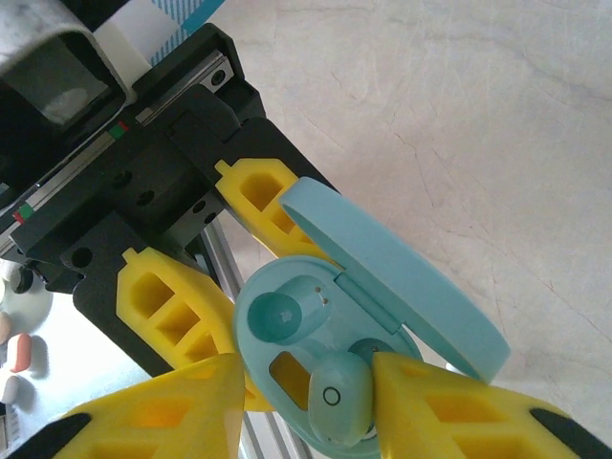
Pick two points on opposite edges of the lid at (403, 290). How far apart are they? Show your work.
True size ≈ 5.5 cm
Edge pixels: (290, 188), (495, 373)
Size in pixels = √((495 − 290)² + (373 − 188)²) = 276 px
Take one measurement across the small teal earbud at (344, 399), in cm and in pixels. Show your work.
True size ≈ 1.4 cm
Edge pixels: (309, 399), (372, 399)
Size in pixels = 372 − 309 = 63 px
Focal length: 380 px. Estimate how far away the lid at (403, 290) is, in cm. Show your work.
Distance from the camera = focal length × true size / size in pixels = 380 × 5.5 / 276 = 7.6 cm
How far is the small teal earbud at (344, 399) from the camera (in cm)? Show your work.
Distance from the camera = focal length × true size / size in pixels = 380 × 1.4 / 63 = 8.4 cm
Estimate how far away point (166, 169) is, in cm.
12.2
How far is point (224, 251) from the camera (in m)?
0.46
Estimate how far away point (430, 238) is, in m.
0.34
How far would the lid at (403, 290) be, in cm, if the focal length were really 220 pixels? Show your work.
Distance from the camera = focal length × true size / size in pixels = 220 × 5.5 / 276 = 4.4 cm
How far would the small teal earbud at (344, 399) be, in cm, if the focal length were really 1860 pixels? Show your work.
Distance from the camera = focal length × true size / size in pixels = 1860 × 1.4 / 63 = 41.3 cm
